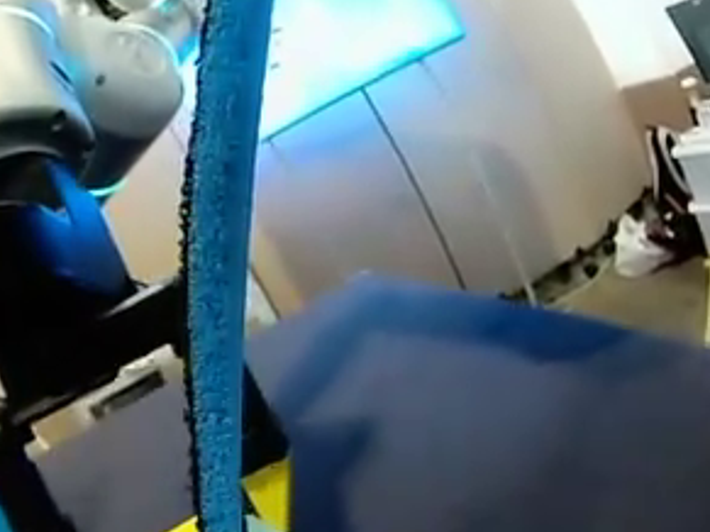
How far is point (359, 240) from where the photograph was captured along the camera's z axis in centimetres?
221.1

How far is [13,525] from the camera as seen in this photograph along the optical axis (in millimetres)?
159

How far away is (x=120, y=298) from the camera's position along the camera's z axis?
18.1 centimetres

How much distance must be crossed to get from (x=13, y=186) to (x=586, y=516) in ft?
1.01

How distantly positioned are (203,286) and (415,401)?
0.39m

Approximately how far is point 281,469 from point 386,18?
6.012ft

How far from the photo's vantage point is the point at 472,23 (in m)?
2.20

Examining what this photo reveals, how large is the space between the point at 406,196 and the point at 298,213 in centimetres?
47.1

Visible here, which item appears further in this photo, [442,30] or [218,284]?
[442,30]

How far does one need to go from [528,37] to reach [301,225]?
150.2cm

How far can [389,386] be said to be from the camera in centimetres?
48.5

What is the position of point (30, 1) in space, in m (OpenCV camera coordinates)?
(-0.157, -0.146, 0.205)

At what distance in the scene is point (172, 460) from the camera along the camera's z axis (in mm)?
541

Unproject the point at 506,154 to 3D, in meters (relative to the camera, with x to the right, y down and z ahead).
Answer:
(0.717, -0.515, 2.299)

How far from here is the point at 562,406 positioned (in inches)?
12.81

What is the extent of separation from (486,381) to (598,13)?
9.294ft

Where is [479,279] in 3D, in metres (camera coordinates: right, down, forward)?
(0.576, 0.052, 2.331)

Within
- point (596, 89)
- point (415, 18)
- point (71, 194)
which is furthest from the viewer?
point (596, 89)

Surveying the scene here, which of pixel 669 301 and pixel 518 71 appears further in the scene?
pixel 518 71

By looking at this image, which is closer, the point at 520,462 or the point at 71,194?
the point at 71,194

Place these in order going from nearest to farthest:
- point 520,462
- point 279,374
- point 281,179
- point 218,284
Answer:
point 218,284, point 520,462, point 279,374, point 281,179

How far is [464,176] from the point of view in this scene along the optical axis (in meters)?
2.25

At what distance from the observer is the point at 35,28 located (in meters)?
0.20
